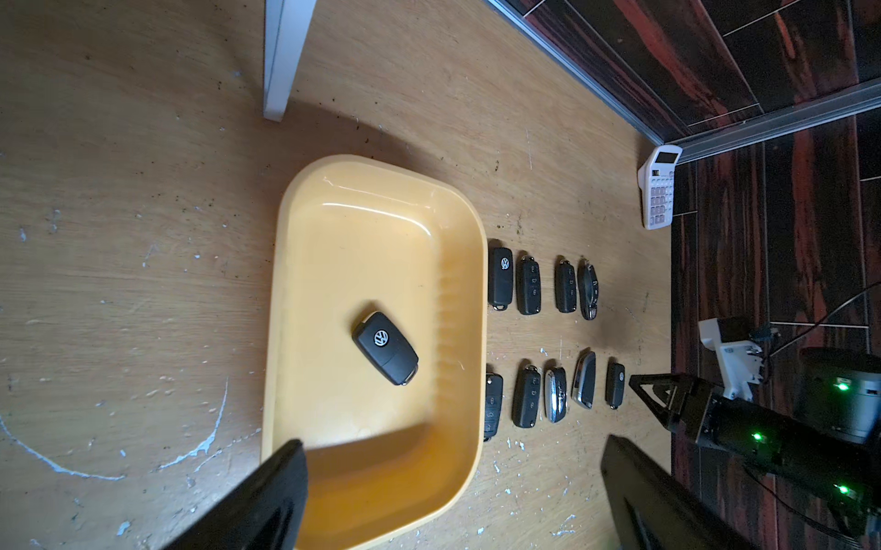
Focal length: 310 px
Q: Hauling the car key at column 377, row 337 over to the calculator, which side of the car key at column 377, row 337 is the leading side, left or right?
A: right
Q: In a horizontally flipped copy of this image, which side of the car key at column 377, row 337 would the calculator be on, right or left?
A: left
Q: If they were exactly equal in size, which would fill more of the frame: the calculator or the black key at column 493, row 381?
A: the black key
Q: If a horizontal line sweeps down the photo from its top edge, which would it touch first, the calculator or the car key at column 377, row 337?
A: the calculator
